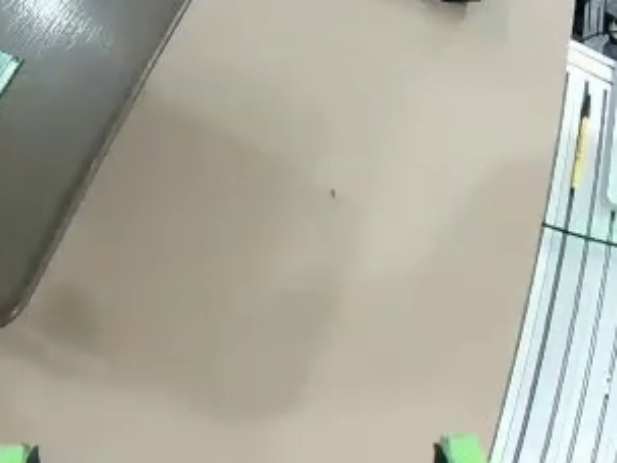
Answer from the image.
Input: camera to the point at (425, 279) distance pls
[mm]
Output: 590
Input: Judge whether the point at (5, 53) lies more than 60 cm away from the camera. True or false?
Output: False.
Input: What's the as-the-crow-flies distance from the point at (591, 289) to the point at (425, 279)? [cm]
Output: 29.9
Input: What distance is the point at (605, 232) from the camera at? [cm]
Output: 82.0
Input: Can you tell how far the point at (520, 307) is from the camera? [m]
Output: 0.601
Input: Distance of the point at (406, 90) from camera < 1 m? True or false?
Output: True.
